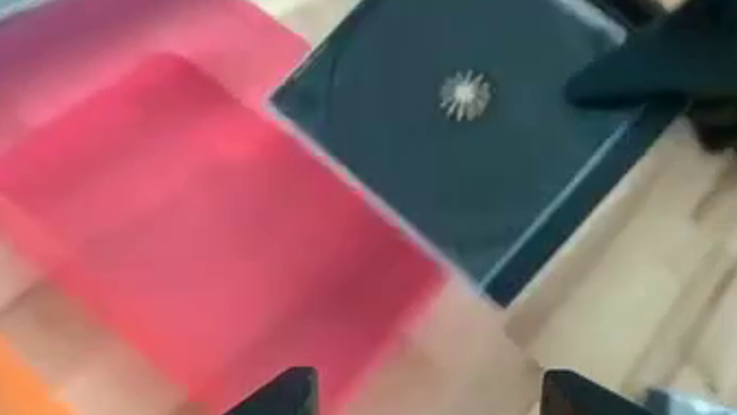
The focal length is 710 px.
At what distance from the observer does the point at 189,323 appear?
40.8 cm

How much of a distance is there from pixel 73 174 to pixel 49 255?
70 mm

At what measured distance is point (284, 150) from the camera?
0.523m

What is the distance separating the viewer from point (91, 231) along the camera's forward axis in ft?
1.407

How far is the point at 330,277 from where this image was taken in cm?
46.3

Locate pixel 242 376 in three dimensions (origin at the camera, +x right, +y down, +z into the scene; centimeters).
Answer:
(-7.2, 9.7, 39.8)

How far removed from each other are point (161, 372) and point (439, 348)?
0.596 feet

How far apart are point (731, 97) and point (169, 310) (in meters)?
0.305

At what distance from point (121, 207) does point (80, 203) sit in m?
0.024

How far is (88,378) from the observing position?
0.379 meters

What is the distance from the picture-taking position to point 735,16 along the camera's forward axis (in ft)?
0.860

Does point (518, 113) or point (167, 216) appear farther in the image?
point (167, 216)

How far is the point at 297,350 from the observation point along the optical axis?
0.420 metres

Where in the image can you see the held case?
(463, 93)

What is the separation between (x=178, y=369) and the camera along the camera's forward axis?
387 mm

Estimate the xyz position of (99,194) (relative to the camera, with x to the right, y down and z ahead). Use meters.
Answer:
(-0.169, -0.007, 0.448)

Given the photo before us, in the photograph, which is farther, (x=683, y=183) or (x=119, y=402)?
(x=683, y=183)

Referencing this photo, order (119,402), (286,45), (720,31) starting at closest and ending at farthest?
(720,31) → (119,402) → (286,45)
